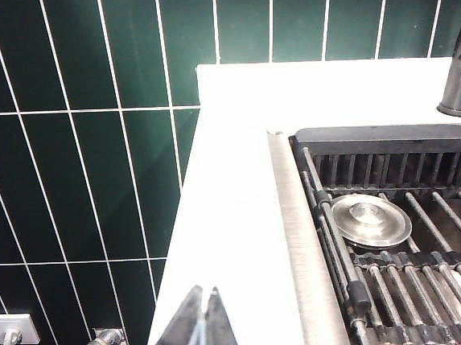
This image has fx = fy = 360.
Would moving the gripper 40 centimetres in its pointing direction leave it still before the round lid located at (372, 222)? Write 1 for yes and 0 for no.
0
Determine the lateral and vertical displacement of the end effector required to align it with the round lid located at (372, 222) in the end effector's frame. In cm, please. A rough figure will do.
14 centimetres to the right; 16 centimetres down.
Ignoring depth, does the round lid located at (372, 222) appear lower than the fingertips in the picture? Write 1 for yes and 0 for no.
0.
